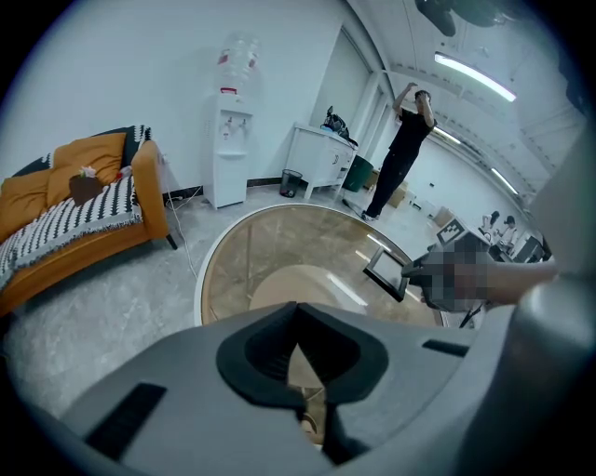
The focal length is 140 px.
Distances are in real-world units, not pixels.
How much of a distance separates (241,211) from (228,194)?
0.179 meters

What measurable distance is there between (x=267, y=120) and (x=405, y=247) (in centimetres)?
215.7

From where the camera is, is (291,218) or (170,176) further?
(170,176)

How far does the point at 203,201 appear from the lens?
1.125m

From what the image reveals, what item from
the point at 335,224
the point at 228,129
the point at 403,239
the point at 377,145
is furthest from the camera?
the point at 377,145

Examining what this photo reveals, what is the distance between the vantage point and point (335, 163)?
5.606ft

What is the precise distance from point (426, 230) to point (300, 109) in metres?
3.449

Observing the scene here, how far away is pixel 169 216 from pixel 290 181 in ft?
4.049

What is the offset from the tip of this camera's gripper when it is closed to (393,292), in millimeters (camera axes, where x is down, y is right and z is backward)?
(76, 210, -162)

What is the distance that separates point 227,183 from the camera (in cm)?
101.8

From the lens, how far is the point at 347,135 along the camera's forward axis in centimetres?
152.7

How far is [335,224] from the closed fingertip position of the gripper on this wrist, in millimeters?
462

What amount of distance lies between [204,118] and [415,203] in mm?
6551

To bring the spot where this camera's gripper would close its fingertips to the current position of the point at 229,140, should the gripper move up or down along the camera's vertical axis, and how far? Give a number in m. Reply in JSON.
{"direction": "up", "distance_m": 0.719}

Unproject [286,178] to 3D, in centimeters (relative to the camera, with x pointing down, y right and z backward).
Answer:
(-66.0, -12.2, -154.3)

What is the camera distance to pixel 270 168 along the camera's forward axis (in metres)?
1.624

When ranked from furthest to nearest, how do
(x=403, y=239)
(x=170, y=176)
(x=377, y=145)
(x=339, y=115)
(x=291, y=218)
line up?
(x=377, y=145)
(x=339, y=115)
(x=403, y=239)
(x=170, y=176)
(x=291, y=218)

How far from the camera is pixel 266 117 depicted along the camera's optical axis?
1.149m

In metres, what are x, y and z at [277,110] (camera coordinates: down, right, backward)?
(-1.289, -0.204, -1.158)

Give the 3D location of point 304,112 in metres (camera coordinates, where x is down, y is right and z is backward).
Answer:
(-1.500, 0.085, -1.386)

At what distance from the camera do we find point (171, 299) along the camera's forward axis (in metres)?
0.488

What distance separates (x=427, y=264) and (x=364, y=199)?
2720 mm

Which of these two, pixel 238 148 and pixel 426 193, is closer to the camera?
pixel 238 148

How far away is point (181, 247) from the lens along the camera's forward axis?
0.706 m

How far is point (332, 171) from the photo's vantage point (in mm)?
1798

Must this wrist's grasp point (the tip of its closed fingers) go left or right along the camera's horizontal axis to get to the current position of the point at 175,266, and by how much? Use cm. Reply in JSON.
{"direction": "left", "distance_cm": 65.7}

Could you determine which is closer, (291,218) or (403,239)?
(291,218)
